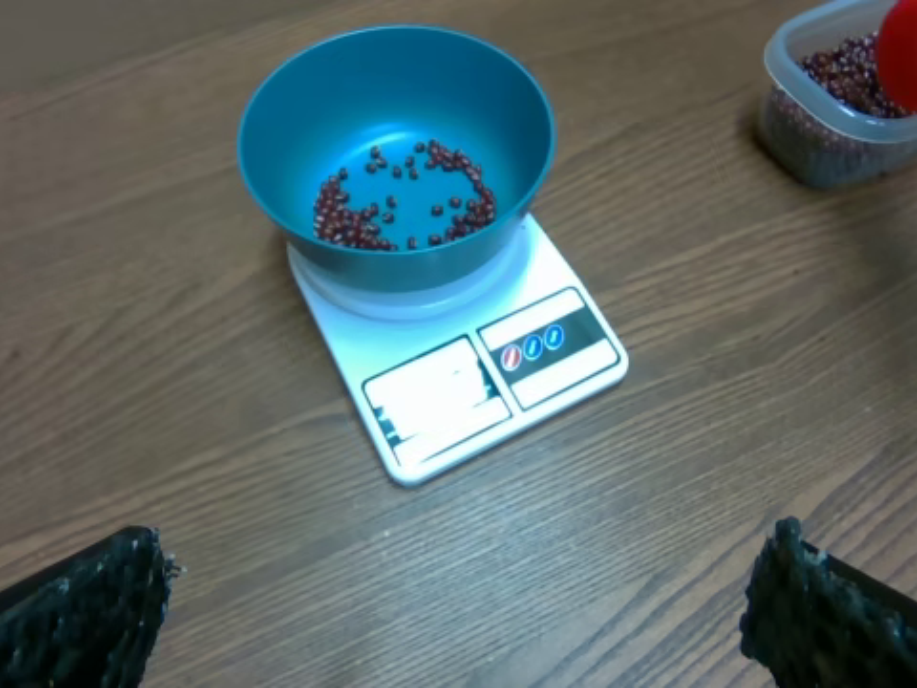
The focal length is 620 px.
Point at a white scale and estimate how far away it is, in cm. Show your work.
Pixel: (469, 356)
Edge pixels: (341, 371), (565, 259)
Size in pixels = √((565 - 341)² + (371 - 259)²) = 250 px
Actual size ≈ 15.2 cm
Depth = focal length · actual size / size in pixels = 620 · 15.2 / 250 = 37.7 cm
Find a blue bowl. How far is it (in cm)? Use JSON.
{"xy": [392, 86], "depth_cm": 38.9}
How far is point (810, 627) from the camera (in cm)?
8.3
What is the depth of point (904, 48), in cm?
35.9
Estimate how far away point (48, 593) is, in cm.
7.2
